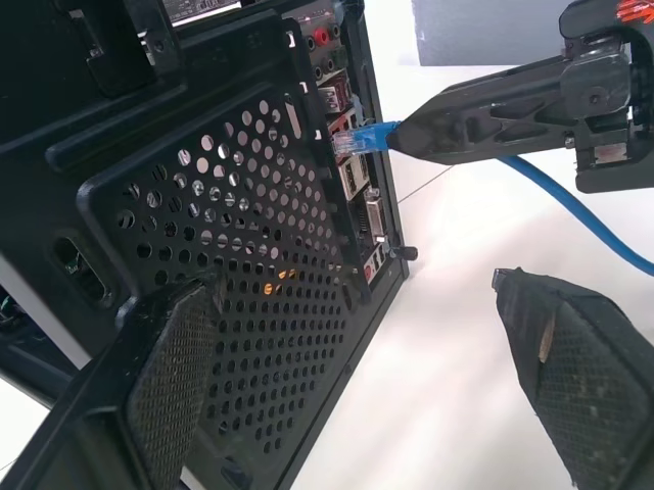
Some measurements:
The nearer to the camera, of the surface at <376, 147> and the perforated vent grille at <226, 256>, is the perforated vent grille at <226, 256>.
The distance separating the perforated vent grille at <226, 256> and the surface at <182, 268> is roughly 1.9 cm.
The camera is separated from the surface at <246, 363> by 15.7 cm.
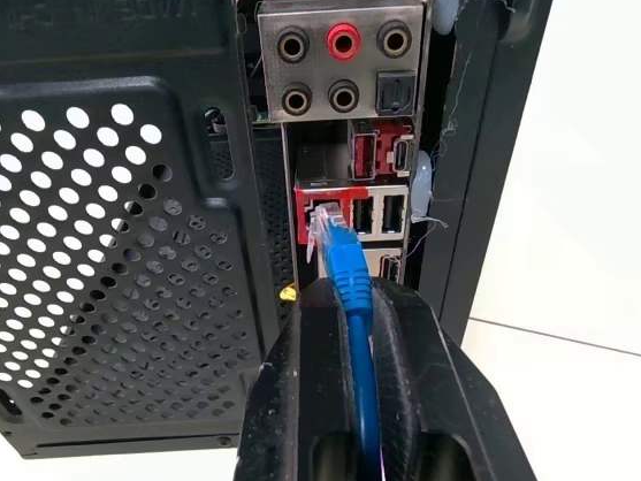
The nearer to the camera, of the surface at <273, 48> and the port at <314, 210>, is the surface at <273, 48>.
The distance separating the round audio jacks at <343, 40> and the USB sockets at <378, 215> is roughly 4.8 cm.
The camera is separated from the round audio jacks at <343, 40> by 10.0 cm.
